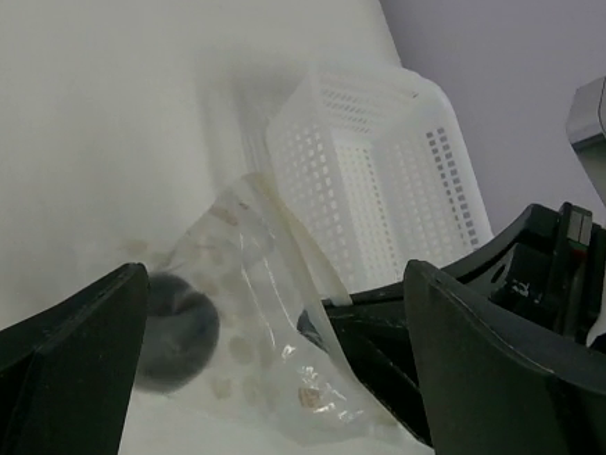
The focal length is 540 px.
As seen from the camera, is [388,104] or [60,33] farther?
[388,104]

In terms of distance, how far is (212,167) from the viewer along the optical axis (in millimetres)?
487

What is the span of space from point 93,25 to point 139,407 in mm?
304

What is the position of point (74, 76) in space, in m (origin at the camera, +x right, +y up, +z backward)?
(-0.178, 0.117, -0.406)

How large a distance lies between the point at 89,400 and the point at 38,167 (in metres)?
0.308

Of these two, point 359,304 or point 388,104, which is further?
point 388,104

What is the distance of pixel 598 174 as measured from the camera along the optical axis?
15.2 centimetres

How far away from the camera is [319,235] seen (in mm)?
469

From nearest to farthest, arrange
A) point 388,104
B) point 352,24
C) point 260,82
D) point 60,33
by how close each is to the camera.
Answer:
point 60,33
point 260,82
point 388,104
point 352,24

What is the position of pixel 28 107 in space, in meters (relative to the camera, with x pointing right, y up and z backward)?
(-0.197, 0.086, -0.372)

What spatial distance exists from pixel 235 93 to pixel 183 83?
0.063 meters

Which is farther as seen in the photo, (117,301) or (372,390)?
(372,390)

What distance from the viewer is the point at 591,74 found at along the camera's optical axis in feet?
2.339

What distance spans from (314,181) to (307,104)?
0.067 m

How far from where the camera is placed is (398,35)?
34.54 inches

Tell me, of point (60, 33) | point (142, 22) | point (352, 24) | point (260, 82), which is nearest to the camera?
point (60, 33)

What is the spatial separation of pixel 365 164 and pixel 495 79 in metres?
0.270

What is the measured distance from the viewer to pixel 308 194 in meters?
0.479

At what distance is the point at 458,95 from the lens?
82.9 centimetres

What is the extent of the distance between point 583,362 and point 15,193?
357mm

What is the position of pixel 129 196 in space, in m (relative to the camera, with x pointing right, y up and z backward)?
(-0.135, 0.024, -0.415)

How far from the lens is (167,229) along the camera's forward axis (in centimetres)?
43.2

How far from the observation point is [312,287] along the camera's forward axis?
0.247m
